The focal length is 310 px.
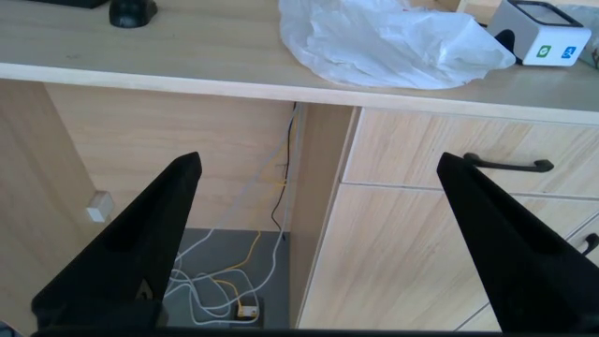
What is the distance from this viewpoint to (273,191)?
109.9cm

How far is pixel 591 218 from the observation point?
19.66 inches

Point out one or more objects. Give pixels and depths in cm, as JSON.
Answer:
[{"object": "cabinet", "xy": [411, 149], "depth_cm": 39.4}]

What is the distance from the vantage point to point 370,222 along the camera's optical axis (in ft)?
1.64

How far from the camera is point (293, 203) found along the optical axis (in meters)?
1.11

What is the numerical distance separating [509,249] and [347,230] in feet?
1.43

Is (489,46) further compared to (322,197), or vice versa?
(322,197)

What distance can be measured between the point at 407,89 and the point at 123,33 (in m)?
0.37

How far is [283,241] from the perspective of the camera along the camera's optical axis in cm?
121.8

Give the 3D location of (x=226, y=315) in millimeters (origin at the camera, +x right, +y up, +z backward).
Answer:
(-242, -489, -1043)

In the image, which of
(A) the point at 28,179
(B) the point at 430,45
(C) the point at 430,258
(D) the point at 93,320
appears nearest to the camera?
(D) the point at 93,320

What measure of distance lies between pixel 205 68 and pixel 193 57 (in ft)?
0.12

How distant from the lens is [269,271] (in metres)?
1.15

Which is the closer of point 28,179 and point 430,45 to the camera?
point 430,45

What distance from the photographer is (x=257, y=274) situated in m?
1.13

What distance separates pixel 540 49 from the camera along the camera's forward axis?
438 millimetres

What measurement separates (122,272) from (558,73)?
587 millimetres

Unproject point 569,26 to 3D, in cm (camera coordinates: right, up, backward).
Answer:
(39.1, 20.9, -43.4)
